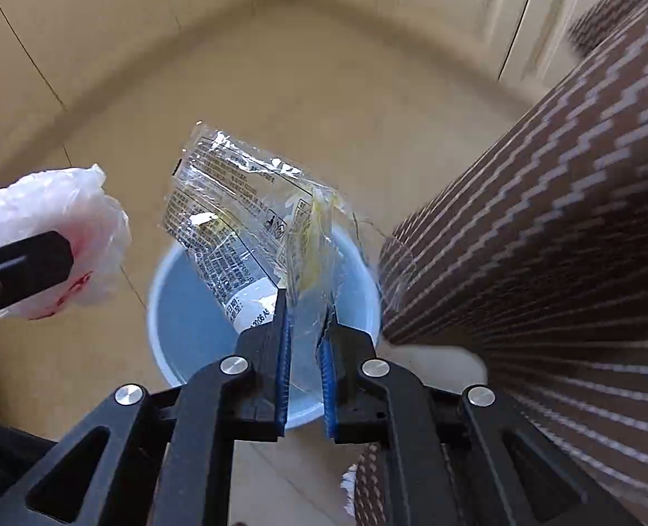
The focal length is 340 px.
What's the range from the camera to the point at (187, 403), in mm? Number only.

65

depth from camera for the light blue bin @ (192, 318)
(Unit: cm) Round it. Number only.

41

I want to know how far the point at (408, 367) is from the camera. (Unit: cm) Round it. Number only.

56

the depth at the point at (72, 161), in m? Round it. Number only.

0.71

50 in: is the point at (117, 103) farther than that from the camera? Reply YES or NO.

NO

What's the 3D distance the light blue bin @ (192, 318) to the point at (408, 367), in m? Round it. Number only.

0.36

